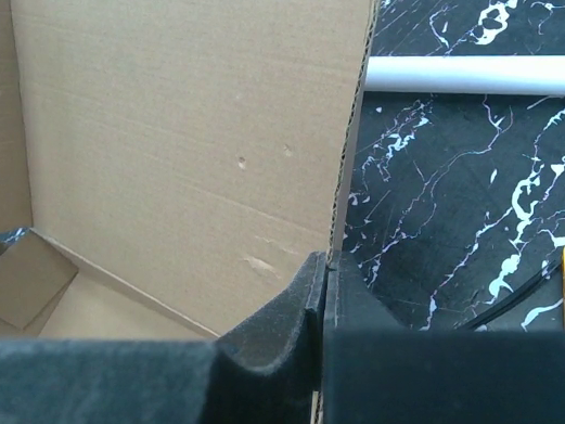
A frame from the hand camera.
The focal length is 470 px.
A hand reaching in from which edge of the photo is less likely to knock the cardboard near <146, 66>, left or right?
a. left
b. right

b.

If the left and right halves of the photo were swapped, would the part of the cardboard near <146, 66> end up in the left half?
a. yes
b. no

b.

